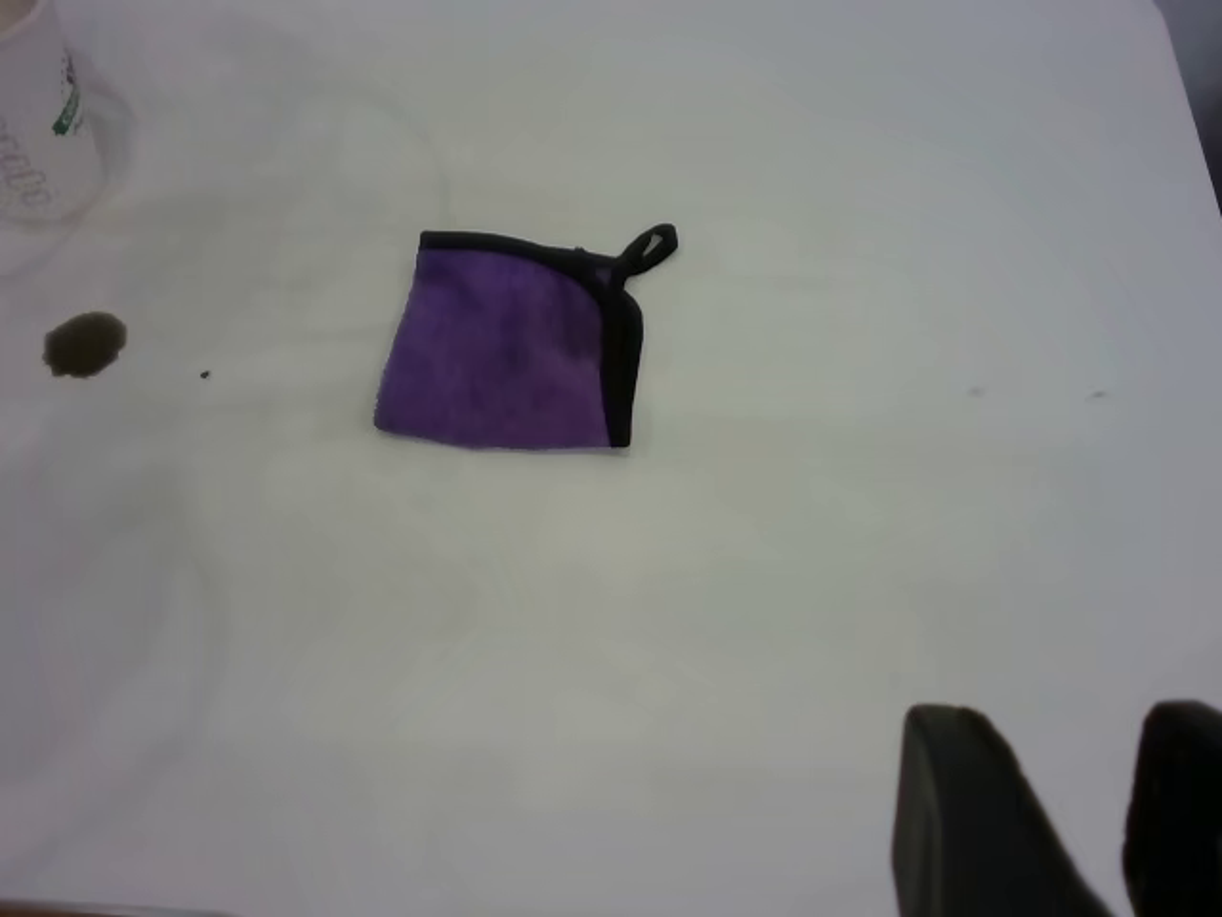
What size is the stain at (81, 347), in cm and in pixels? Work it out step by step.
Real span ≈ 4.0 cm
Edges: (48, 367), (121, 323)
Span in pixels = √((121 − 48)² + (367 − 323)²) = 85 px
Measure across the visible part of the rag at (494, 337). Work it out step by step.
Real span ≈ 11.8 cm
Edges: (396, 337), (642, 337)
Span in pixels = 642 − 396 = 246 px
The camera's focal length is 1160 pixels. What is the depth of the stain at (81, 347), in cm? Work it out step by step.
Distance = focal length × real span / span in pixels = 1160 × 4.0 / 85 = 54.6 cm
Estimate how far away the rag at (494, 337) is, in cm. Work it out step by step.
Distance = focal length × real span / span in pixels = 1160 × 11.8 / 246 = 55.6 cm
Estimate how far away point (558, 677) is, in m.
0.481
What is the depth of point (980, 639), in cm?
49.2
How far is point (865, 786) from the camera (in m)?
0.460
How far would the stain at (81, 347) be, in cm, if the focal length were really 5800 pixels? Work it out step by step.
Distance = focal length × real span / span in pixels = 5800 × 4.0 / 85 = 272.9 cm
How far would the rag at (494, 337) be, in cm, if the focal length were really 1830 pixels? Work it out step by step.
Distance = focal length × real span / span in pixels = 1830 × 11.8 / 246 = 87.8 cm
